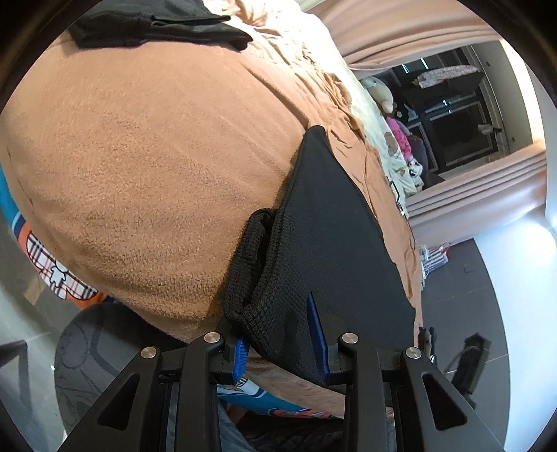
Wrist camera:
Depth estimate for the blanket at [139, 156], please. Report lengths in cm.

approx. 9.0 cm

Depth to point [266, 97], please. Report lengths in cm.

approx. 23.7 cm

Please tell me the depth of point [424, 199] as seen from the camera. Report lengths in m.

approx. 1.515 m

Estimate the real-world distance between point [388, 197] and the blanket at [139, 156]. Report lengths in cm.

approx. 82.8 cm

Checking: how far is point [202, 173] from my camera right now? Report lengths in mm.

approx. 122 mm

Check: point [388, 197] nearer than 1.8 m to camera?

yes

